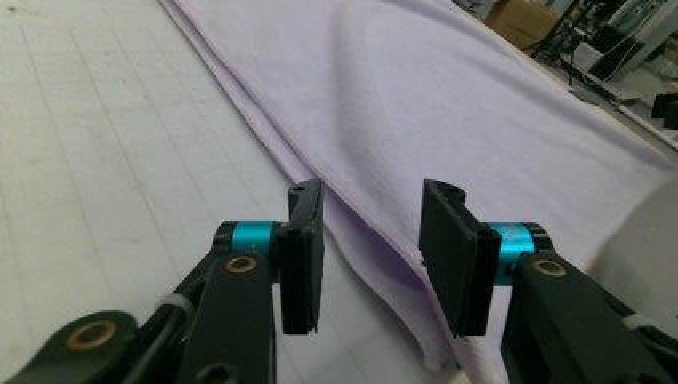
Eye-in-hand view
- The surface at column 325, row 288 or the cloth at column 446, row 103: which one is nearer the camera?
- The surface at column 325, row 288.
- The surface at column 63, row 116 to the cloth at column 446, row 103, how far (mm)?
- 251 mm.
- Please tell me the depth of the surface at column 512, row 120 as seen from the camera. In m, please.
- 0.305 m.
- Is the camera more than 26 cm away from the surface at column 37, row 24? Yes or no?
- No.
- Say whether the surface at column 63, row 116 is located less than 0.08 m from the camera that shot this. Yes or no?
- No.
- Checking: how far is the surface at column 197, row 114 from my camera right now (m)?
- 0.176 m.
